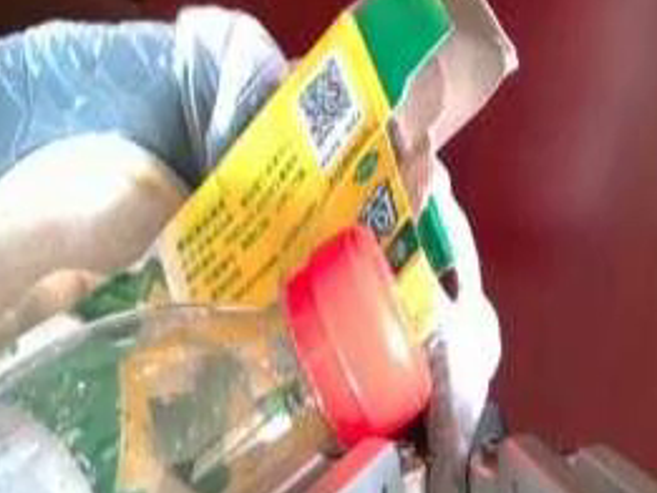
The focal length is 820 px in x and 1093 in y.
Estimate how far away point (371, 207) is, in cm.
20.1
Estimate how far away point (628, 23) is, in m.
0.429
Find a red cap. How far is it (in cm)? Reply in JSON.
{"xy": [363, 365], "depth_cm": 15.4}
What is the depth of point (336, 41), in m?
0.220
